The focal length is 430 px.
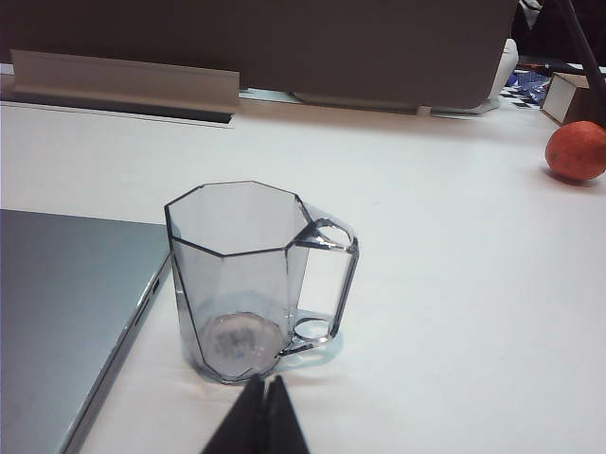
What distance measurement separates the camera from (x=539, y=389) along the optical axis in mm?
278

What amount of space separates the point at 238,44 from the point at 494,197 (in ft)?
1.50

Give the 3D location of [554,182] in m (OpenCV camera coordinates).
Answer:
(0.318, -0.056, 0.559)

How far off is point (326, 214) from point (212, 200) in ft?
0.64

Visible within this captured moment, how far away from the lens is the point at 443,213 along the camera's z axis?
0.47 m

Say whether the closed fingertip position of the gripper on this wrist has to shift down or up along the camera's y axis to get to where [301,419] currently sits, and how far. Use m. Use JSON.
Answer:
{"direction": "down", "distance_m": 0.073}

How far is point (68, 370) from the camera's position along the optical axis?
23.6 cm

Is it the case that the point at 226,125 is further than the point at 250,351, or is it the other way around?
the point at 226,125

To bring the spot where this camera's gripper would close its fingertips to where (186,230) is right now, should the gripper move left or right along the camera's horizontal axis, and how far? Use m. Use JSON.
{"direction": "left", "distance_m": 0.063}

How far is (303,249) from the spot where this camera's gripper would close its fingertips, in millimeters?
134

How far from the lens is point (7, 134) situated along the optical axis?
21.36 inches

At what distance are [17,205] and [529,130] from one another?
0.74 meters

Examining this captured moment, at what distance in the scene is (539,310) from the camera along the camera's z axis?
343 millimetres

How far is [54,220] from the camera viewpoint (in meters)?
0.35

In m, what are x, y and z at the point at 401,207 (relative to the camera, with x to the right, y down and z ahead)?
(0.101, -0.020, 0.467)

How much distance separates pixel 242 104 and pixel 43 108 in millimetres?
295

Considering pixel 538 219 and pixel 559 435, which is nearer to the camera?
pixel 559 435

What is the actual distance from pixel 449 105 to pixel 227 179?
43.2cm

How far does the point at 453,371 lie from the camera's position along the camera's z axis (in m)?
0.28

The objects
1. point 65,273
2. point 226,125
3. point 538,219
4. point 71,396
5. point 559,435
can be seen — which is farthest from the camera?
point 226,125

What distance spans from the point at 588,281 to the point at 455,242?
115mm

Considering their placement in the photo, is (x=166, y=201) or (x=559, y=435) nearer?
(x=559, y=435)

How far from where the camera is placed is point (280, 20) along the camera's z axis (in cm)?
66.6

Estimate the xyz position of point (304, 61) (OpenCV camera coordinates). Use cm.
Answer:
(-0.7, -26.7, 70.0)

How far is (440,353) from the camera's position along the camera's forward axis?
0.971 feet

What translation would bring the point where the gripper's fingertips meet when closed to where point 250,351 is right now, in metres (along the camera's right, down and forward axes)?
(-0.025, 0.036, 0.156)

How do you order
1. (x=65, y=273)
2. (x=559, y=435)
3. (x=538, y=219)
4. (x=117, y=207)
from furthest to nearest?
(x=538, y=219), (x=117, y=207), (x=65, y=273), (x=559, y=435)
